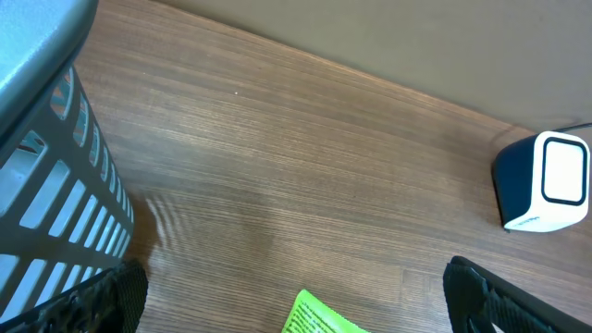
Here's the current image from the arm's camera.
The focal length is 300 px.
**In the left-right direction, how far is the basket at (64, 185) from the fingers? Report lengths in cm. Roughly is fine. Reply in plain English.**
The lateral move that lines the hand up with the basket at (64, 185) is 10 centimetres left.

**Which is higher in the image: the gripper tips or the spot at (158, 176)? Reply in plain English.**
The spot at (158, 176) is higher in the image.

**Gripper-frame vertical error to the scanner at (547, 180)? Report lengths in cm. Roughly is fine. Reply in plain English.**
The TCP, moving up or down in the gripper's own frame to center on the scanner at (547, 180), needs to go 11 centimetres down.

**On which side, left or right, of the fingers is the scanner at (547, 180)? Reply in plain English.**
Compared with the jaws, the scanner at (547, 180) is off to the right.

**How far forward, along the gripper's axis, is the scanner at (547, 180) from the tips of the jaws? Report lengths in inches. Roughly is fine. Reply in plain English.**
In the pointing direction, the distance still to close between the jaws and the scanner at (547, 180) is 10 inches.

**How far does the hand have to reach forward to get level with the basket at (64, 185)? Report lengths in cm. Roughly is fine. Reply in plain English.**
Measured along the approach axis, the fingertips are short of the basket at (64, 185) by 5 centimetres.

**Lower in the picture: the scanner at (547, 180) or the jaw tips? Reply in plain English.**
The jaw tips are lower in the picture.

